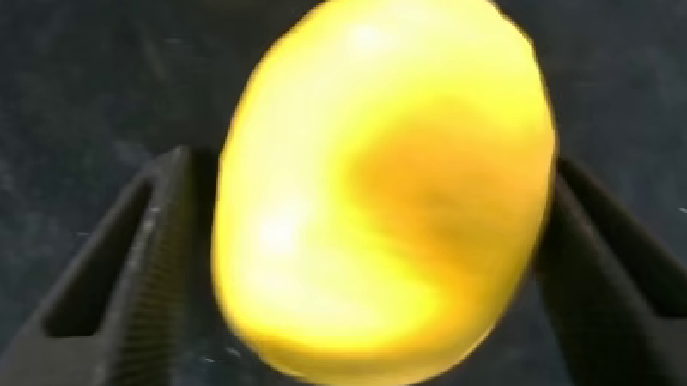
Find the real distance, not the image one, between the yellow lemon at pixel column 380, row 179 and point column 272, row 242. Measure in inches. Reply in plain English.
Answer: It's about 0.7 in.
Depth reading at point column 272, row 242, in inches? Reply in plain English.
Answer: About 3.2 in from the camera.
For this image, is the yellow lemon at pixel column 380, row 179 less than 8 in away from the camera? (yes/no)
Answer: yes
